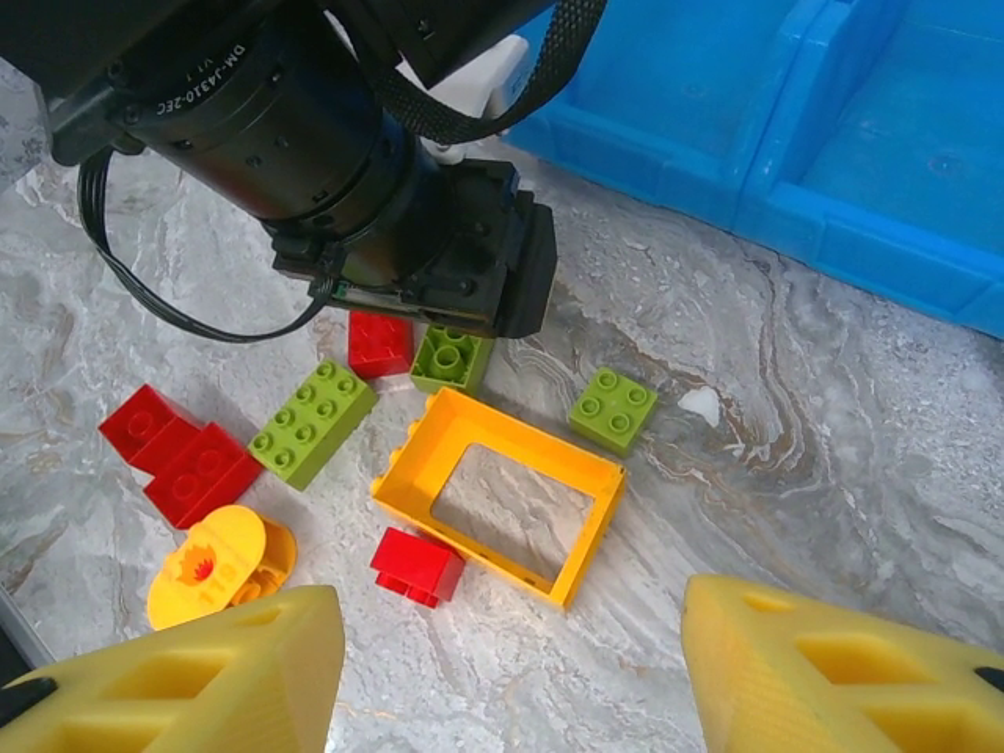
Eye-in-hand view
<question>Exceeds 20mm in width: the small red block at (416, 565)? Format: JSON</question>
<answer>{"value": true}</answer>
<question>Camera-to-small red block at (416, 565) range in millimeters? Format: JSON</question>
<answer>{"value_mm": 261}</answer>
